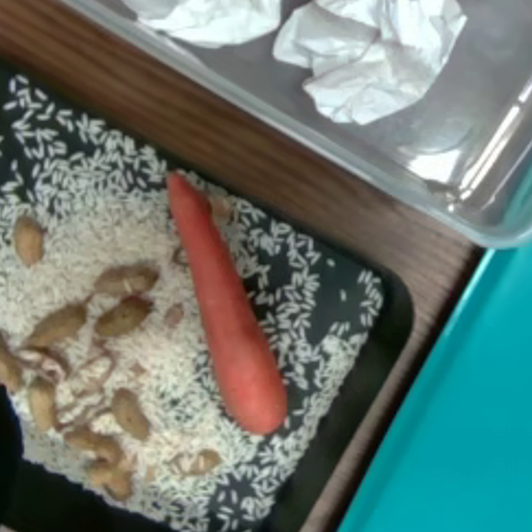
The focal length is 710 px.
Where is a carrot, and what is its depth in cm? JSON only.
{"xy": [241, 357], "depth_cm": 32.8}
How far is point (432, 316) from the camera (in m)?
0.363
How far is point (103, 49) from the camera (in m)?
0.349
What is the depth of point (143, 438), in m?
0.352
